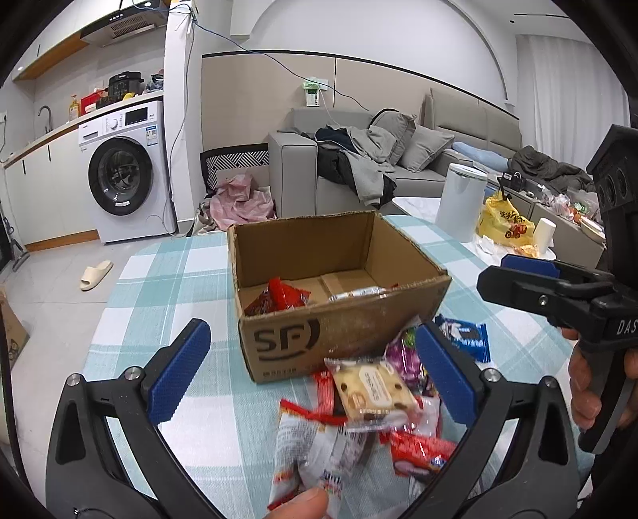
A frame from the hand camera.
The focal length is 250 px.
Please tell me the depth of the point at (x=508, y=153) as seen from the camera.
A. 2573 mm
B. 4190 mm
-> A. 2573 mm
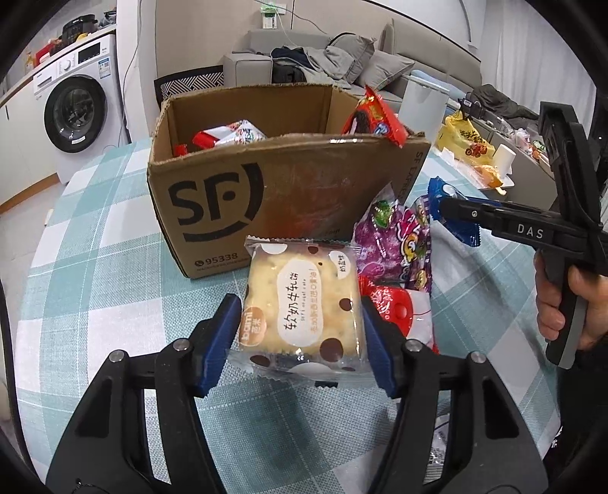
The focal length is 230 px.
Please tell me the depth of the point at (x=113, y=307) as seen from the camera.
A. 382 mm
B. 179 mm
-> B. 179 mm
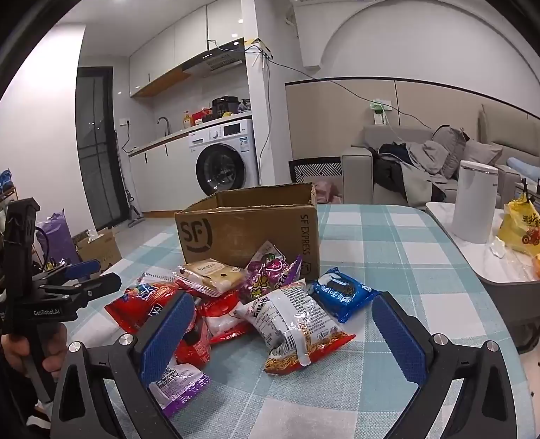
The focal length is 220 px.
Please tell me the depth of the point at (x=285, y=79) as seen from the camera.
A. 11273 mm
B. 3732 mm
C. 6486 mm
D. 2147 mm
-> D. 2147 mm
